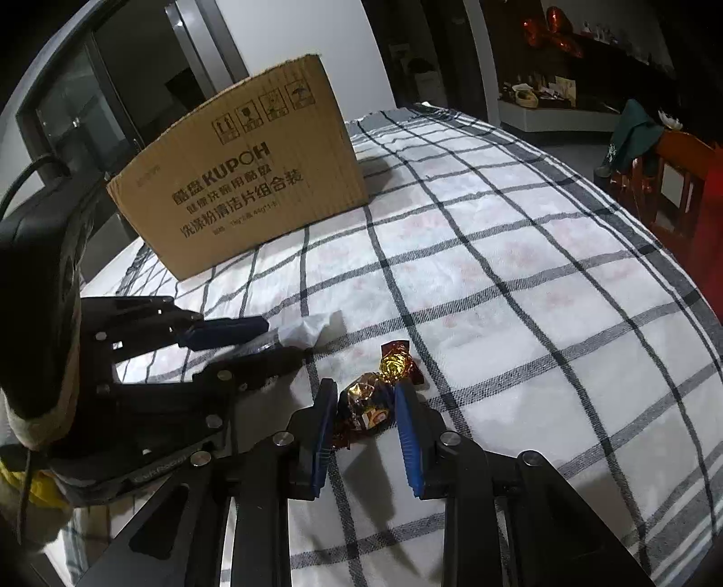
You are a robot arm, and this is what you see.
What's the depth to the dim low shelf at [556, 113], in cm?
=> 135.8 cm
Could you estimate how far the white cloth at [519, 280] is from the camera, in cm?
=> 15.2 cm
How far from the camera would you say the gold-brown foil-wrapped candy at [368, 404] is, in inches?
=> 4.6 in
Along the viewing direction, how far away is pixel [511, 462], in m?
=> 0.069 m
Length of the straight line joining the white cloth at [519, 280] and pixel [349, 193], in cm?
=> 16.4 cm
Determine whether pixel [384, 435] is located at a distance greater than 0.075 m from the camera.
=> yes
